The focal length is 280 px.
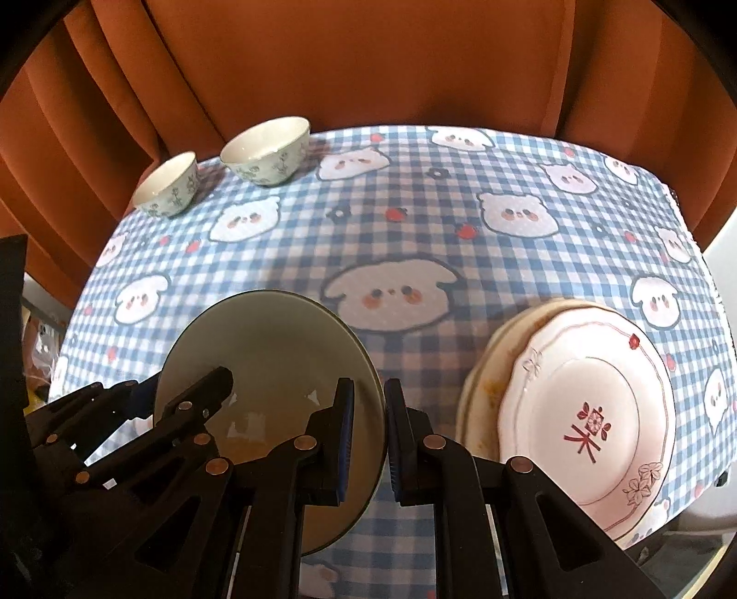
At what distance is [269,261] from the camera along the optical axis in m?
0.289

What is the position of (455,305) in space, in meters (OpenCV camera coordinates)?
(0.079, -0.009, 0.241)

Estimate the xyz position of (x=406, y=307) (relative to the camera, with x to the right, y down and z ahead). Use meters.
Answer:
(0.036, -0.008, 0.245)

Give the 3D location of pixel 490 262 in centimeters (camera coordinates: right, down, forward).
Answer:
(12.4, -5.3, 25.9)

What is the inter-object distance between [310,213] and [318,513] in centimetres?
30.4

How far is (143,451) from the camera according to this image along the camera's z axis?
70mm

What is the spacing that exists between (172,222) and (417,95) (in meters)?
0.445

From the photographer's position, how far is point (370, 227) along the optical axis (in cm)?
29.5

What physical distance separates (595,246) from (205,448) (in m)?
0.405

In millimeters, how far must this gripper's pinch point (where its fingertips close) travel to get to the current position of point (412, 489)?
66

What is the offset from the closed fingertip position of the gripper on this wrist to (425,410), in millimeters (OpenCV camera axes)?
(44, 35, 73)

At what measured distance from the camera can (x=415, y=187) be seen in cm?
32.1

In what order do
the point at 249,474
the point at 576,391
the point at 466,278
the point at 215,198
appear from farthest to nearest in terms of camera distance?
the point at 215,198 > the point at 466,278 > the point at 576,391 > the point at 249,474

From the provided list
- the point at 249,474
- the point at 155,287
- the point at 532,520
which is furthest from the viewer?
the point at 155,287

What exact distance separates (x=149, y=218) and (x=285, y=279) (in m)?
0.366

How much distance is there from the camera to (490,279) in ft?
0.818

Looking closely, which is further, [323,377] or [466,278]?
[466,278]

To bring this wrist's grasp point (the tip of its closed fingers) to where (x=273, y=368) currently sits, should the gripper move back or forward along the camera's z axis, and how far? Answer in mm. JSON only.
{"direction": "forward", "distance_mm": 25}

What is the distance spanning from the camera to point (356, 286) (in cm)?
26.1

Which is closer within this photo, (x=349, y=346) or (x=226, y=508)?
(x=226, y=508)

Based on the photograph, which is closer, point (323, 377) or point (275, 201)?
point (323, 377)

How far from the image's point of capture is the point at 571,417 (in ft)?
0.516

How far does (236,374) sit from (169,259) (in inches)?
11.07

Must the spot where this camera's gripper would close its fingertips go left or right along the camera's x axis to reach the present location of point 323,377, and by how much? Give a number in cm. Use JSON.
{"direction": "left", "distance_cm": 2.3}

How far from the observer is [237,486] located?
2.47 inches

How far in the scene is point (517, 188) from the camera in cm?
31.0

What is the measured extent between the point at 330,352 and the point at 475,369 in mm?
100
